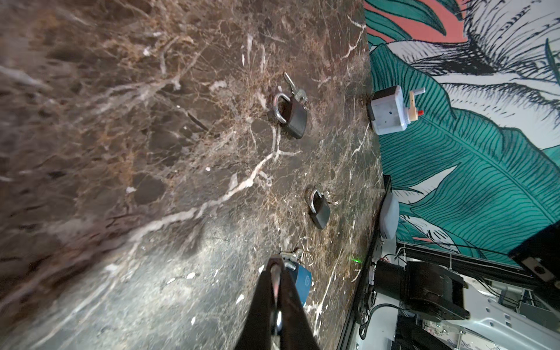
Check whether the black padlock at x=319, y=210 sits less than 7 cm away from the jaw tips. no
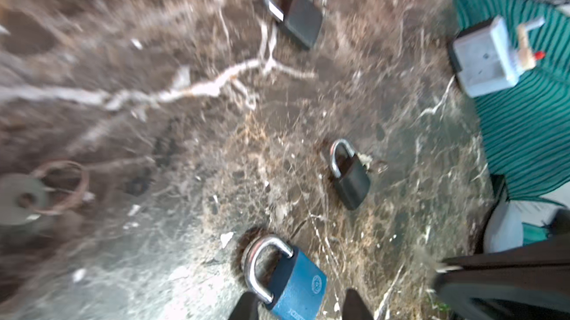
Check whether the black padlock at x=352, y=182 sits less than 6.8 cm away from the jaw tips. no
